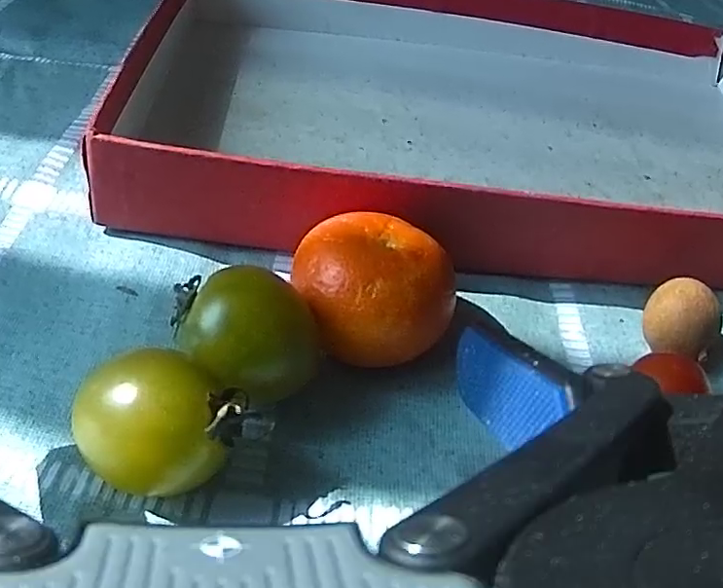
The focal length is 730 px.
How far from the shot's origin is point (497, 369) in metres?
0.13

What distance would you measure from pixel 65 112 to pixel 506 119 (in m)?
0.19

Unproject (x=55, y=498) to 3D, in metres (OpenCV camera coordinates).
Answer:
(-0.063, 0.047, 0.144)

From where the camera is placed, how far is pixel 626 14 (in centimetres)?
35.8

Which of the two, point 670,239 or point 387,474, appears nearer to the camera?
point 387,474

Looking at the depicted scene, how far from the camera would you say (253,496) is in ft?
0.52

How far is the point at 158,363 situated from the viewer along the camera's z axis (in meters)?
0.14

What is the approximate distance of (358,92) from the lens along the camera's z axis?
30.5 cm

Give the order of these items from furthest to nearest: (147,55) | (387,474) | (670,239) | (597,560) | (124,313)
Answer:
(147,55) > (670,239) > (124,313) > (387,474) > (597,560)

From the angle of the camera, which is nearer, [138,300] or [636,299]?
[138,300]

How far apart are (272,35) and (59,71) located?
0.358 ft

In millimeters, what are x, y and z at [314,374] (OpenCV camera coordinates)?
(-12, 21, 189)

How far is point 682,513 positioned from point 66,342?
0.516 ft

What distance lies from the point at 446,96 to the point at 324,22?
3.24 inches

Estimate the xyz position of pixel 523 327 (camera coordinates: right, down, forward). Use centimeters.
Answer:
(4.9, 1.1, 21.5)

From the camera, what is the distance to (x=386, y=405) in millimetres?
185

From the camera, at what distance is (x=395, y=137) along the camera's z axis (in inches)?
11.04

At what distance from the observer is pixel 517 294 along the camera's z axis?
0.23 metres

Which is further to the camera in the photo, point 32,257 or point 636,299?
point 636,299

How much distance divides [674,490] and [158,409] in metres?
0.10

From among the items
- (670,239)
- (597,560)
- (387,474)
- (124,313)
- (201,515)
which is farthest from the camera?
(670,239)

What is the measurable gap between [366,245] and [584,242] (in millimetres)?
76

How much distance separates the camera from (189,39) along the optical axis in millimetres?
320
